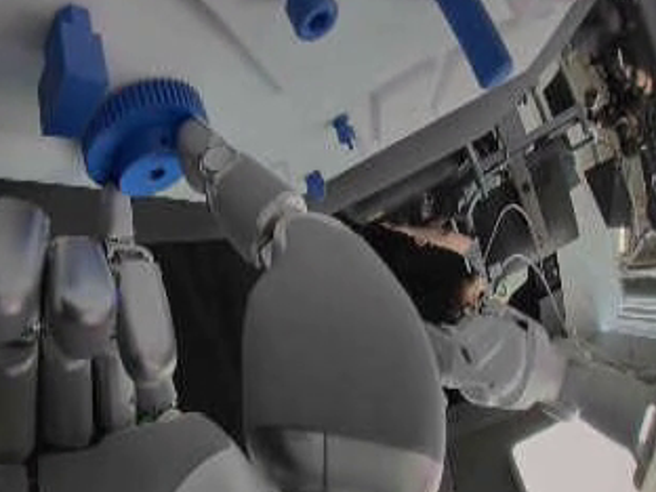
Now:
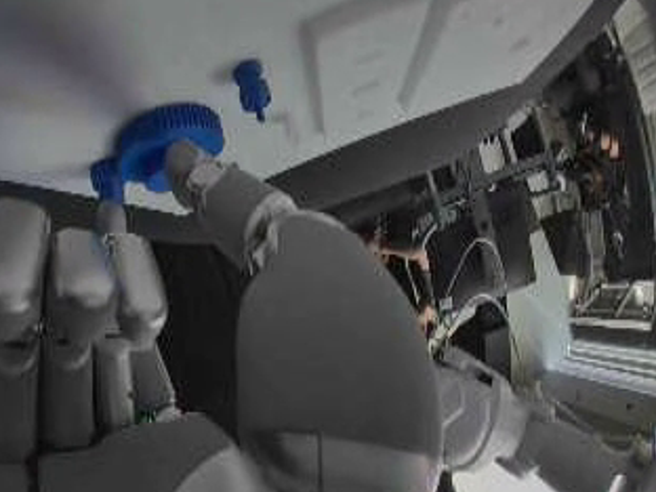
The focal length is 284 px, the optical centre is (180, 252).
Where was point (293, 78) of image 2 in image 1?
[363, 114]
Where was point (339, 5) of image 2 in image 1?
[392, 76]
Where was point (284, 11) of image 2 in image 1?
[364, 86]
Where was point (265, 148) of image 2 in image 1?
[338, 158]
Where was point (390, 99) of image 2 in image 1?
[423, 111]
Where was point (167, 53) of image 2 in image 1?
[303, 115]
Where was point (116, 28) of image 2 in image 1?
[285, 107]
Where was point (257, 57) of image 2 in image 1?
[346, 109]
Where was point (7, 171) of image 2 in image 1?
[182, 188]
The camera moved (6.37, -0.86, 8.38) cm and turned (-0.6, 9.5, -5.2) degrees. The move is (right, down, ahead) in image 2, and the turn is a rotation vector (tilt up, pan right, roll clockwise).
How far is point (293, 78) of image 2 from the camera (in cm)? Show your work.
In image 1: (363, 114)
Lens distortion: too large to triangulate
Depth ≈ 12.6 cm
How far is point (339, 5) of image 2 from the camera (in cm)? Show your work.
In image 1: (392, 76)
Lens distortion: too large to triangulate
Depth ≈ 8.3 cm
